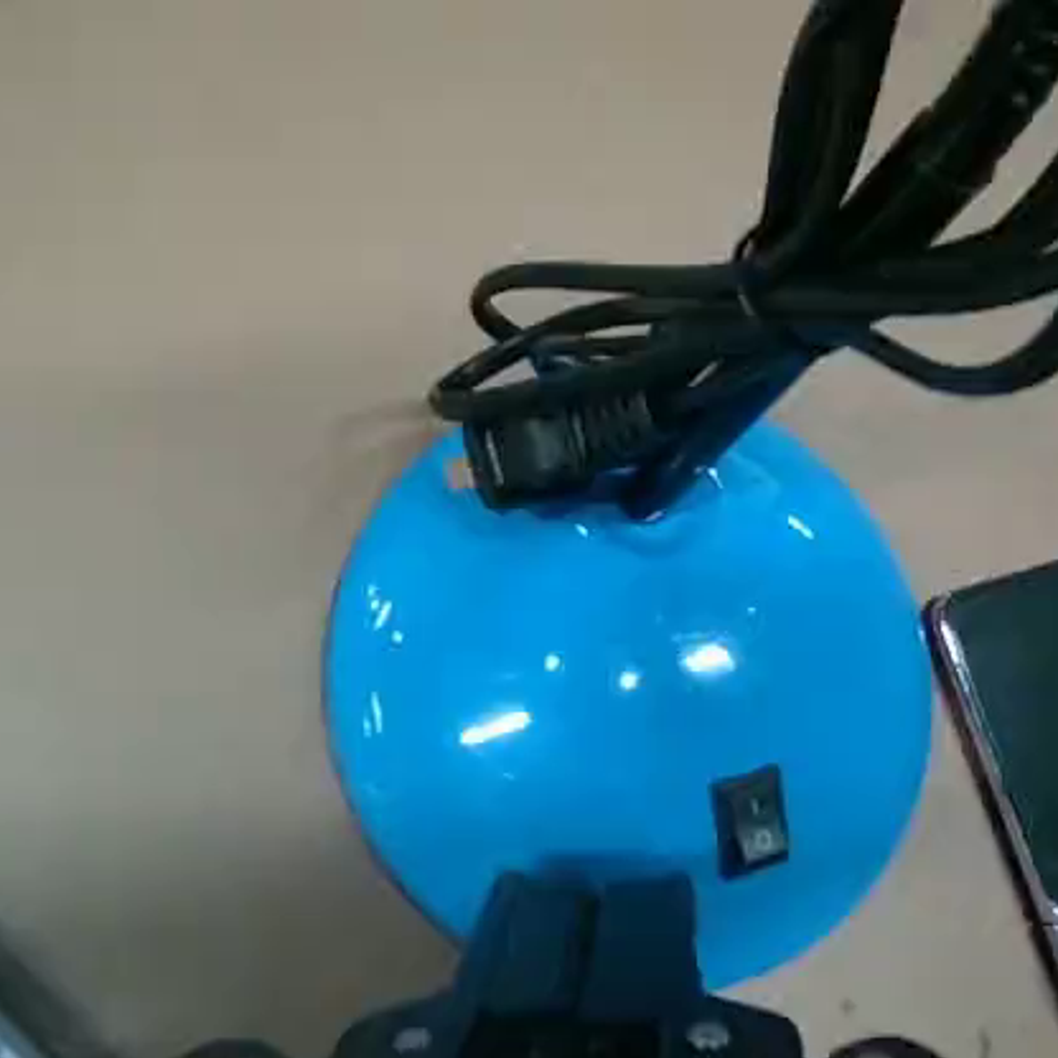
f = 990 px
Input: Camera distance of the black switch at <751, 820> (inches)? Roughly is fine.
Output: ~7 in
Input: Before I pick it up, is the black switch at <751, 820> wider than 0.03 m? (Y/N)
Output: N
